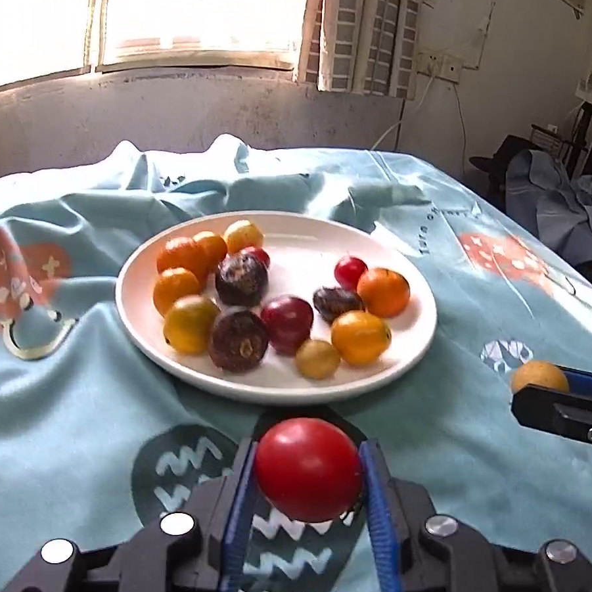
[request] Which side of the image, right or left, is nearer to the big white plate at column 399, row 370?
[a] left [b] right
[reply] b
[request] To drag the big white plate at column 399, row 370 away from the centre of the photo, which way should it be pulled, right or left?
[a] left [b] right
[reply] b
[request] If a depth image from this camera shows near things brighter, would the round red tomato at column 309, row 468 appear brighter than the dark red plum?
[a] no [b] yes
[reply] b
